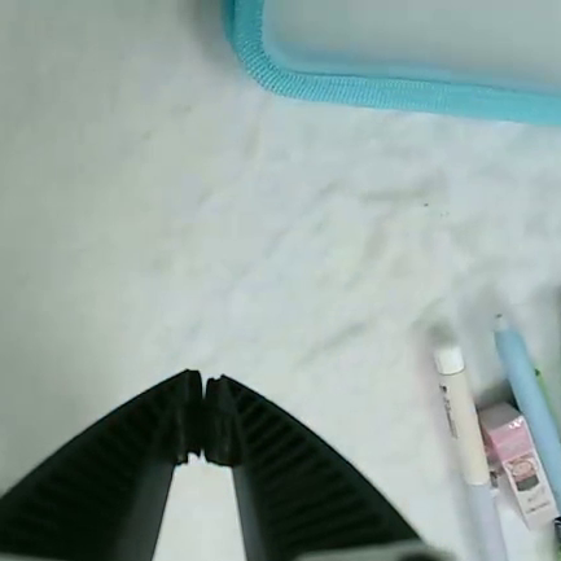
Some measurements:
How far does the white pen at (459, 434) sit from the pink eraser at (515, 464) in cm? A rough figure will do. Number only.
3
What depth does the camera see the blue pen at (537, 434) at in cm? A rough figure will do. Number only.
25
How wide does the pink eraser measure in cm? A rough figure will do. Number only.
2
